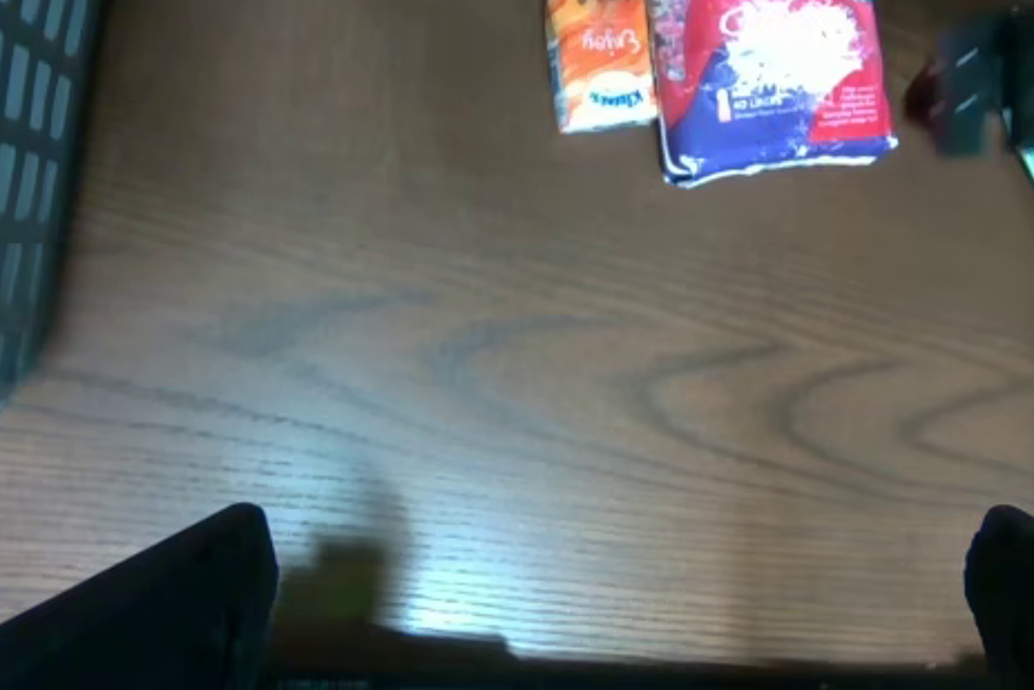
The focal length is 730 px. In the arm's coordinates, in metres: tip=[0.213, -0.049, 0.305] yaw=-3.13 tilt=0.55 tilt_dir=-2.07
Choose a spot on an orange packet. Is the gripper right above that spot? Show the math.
Orange packet: pixel (597, 18)
Where the gripper would land: (449, 355)
Gap right in the picture ≈ 0.072 m
Gap up in the picture ≈ 0.182 m
Picture right, in the arm's axes = (cos(yaw), sin(yaw)) = (cos(-3.13), sin(-3.13)) = (-1.000, -0.012)
Picture up, in the arm's axes = (-sin(yaw), cos(yaw)) = (0.012, -1.000)
Move = gap right * picture right + gap up * picture up = 0.072 * (-1.000, -0.012) + 0.182 * (0.012, -1.000) = (-0.070, -0.183) m
Target = tip + move = (0.213, -0.049) + (-0.070, -0.183) = (0.143, -0.232) m
Distance to move = sqrt((-0.070)^2 + (-0.183)^2) = 0.196 m
Lined up (within 0.02 m)? 0.196 >= 0.02, so no
